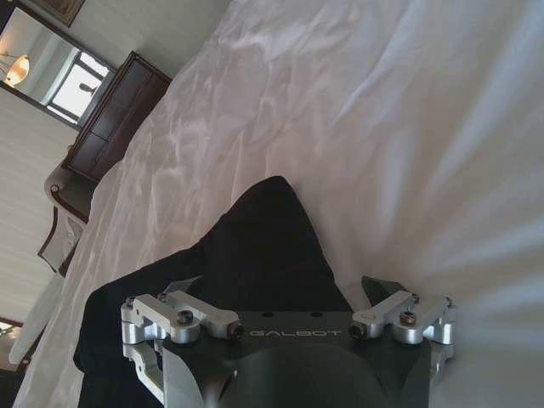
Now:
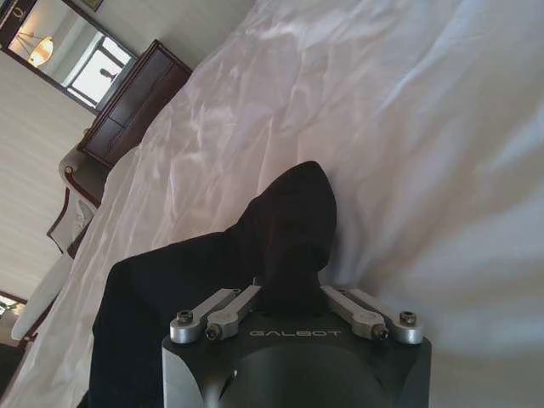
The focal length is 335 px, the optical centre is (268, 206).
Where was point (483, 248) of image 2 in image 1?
[423, 254]
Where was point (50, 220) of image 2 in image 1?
[40, 240]
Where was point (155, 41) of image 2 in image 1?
[133, 52]
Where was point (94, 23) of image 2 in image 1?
[69, 39]
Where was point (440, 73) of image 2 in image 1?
[387, 85]
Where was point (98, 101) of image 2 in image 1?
[79, 116]
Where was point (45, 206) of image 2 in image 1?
[34, 227]
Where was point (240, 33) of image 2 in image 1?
[213, 42]
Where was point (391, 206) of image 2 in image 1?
[347, 216]
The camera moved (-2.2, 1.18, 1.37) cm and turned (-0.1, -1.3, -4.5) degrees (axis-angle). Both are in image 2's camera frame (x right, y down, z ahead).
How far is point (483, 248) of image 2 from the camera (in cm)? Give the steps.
Match in image 1: (423, 254)
Lens distortion: small
With the camera's turn undone = (423, 254) rotated by (0.1, 1.3, 4.5) degrees = (428, 266)
Disparity in x = 428 − 483 = -55 px
Pixels from centre = 428 − 268 = 160 px
Depth = (focal length × move right − pixels from centre × move ahead) ÷ disparity = (335 × (-2.2) − 160 × 1.37) ÷ (-55) = (-737 − 219.2) ÷ (-55) = -956.2 ÷ (-55) = 17.4 cm
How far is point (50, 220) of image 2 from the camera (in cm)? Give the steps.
Match in image 1: (40, 240)
Lens distortion: small
With the camera's turn undone = (40, 240) rotated by (0.1, 1.3, 4.5) degrees = (49, 221)
Disparity in x = 49 − 50 = -1 px, too small to triangulate
Estimated depth ≈ 354.7 cm
